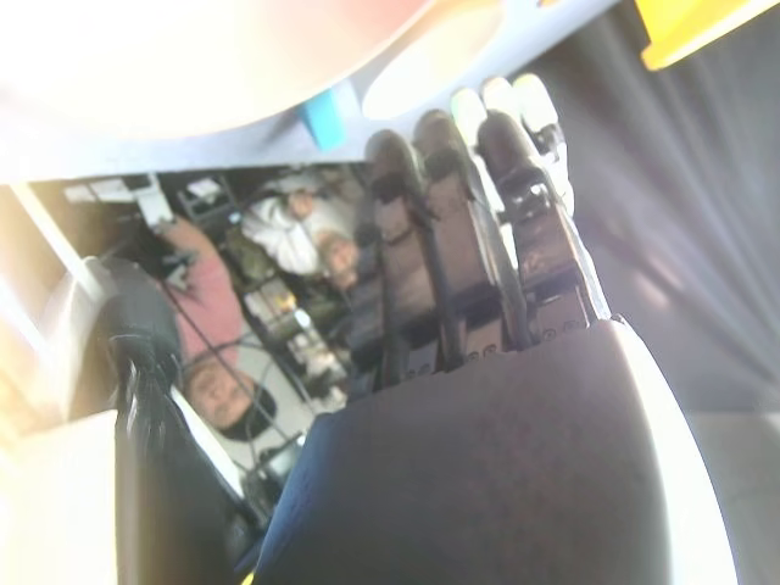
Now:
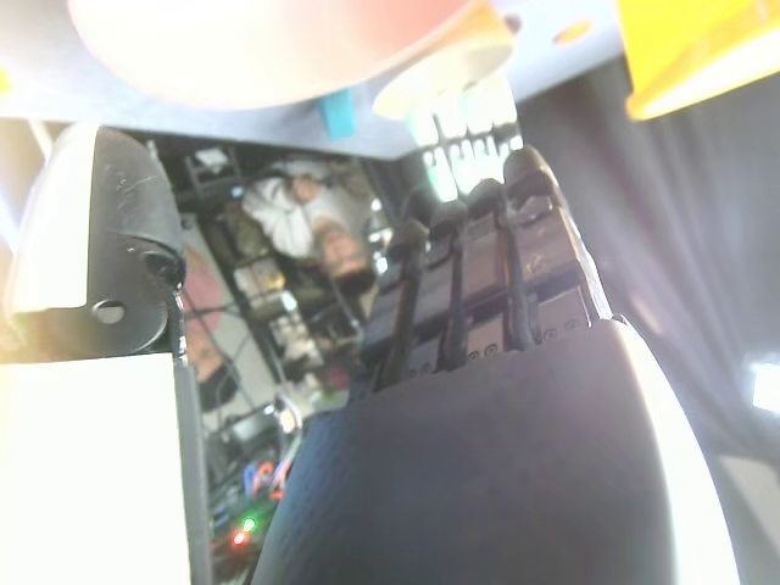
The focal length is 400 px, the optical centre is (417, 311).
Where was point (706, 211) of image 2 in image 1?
[723, 160]
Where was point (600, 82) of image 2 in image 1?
[590, 43]
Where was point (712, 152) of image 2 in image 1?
[721, 97]
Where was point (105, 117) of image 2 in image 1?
[79, 167]
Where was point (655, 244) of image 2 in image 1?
[673, 203]
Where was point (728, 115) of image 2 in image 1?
[732, 54]
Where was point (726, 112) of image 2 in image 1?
[730, 52]
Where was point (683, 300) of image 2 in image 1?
[711, 257]
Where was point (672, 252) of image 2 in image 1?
[692, 209]
